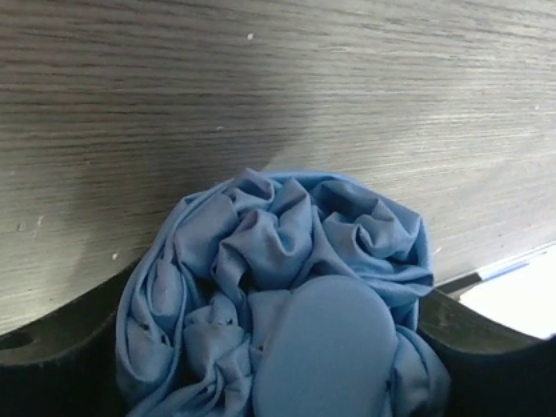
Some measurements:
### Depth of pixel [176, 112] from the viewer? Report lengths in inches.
Approx. 4.0 inches.

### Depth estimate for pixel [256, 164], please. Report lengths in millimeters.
Approx. 135 millimeters.

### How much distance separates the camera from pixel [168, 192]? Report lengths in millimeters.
Approx. 127 millimeters.

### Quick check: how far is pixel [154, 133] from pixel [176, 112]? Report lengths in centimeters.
Approx. 0.7 centimeters.

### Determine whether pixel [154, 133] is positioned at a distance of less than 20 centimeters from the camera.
Yes.

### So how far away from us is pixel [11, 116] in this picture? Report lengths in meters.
Approx. 0.084 meters.

